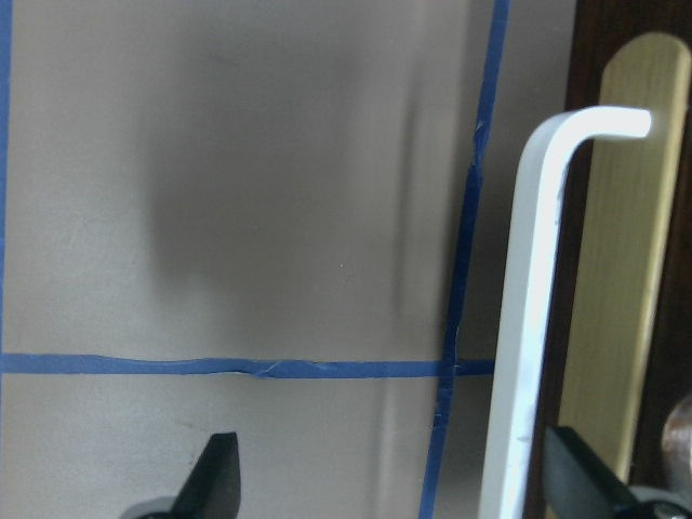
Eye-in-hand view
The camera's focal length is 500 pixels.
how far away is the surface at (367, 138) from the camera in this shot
10.8 in

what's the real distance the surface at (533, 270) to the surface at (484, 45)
6.8 in

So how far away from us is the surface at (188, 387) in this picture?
10.6 in

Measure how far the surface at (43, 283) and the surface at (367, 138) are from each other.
7.0 in

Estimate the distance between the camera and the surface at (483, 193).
11.8 in

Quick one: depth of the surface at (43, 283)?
9.5 in

